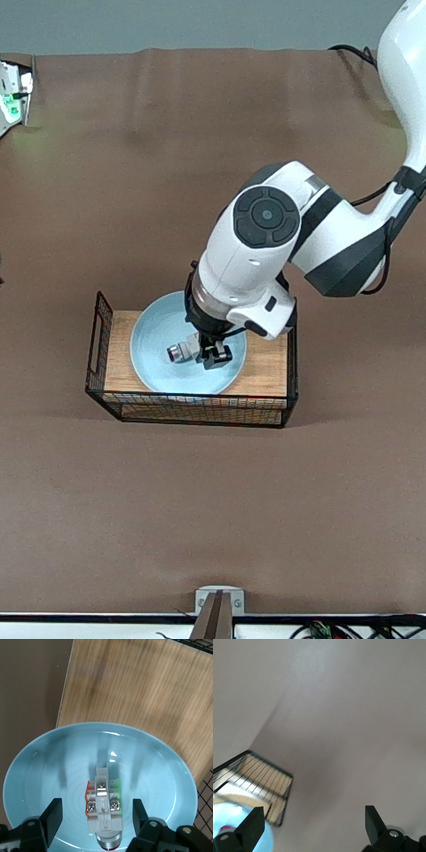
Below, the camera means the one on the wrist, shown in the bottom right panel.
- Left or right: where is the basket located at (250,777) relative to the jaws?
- left
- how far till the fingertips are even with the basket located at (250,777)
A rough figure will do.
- 0.22 meters
